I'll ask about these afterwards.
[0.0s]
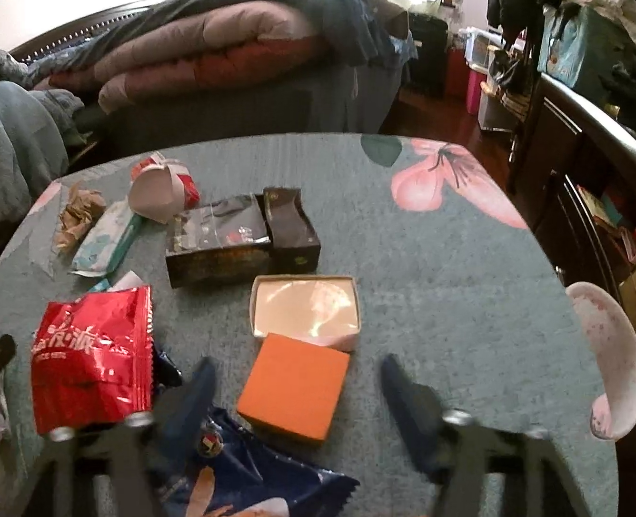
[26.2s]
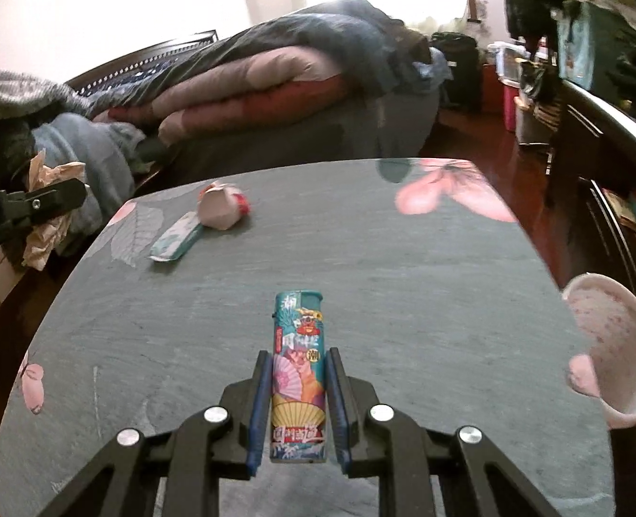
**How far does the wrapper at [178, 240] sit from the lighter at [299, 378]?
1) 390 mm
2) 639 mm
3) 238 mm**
3)

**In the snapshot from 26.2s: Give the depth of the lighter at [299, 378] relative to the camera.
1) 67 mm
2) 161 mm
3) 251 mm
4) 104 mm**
4)

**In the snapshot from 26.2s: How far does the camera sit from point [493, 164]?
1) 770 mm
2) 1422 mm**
2)

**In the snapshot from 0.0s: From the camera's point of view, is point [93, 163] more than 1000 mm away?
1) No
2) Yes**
1)

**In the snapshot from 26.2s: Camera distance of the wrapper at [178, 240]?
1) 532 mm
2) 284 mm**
2)

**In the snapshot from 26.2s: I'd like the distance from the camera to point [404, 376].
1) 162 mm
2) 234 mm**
1)

